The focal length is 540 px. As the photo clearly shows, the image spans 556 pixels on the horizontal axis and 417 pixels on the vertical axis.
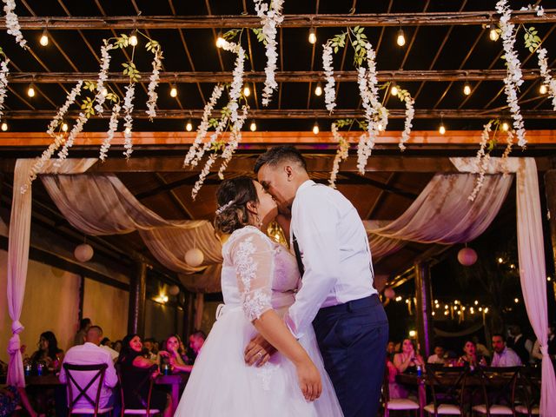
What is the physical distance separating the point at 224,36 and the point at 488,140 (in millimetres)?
3965

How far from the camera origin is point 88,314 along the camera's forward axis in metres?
12.5

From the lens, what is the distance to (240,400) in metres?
2.00

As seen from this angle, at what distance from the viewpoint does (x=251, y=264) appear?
6.87 ft

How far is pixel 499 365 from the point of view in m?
8.30

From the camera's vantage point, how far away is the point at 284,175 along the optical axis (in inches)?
90.5

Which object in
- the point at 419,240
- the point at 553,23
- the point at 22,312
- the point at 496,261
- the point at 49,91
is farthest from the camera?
the point at 496,261

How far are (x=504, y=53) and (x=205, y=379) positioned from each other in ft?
15.2

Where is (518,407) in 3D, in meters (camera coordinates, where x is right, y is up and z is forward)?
(2.91, -2.41, 6.49)

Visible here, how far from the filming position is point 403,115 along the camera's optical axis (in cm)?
650

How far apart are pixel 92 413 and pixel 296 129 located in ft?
14.0

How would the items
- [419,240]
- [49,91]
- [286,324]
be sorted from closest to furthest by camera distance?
[286,324], [49,91], [419,240]

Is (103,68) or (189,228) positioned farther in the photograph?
(189,228)

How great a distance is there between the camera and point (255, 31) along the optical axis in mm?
4570

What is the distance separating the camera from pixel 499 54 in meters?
5.31

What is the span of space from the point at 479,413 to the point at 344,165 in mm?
3844

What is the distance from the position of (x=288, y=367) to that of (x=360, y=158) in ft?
16.9

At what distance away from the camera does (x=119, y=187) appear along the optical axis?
6996 mm

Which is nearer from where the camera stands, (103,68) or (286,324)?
(286,324)

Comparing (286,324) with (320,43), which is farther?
(320,43)

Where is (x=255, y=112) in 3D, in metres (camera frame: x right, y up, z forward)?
(-0.27, 1.16, 6.49)

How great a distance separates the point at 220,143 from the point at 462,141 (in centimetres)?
317

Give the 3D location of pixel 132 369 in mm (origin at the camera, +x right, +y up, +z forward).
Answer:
(-1604, -1776, 5902)
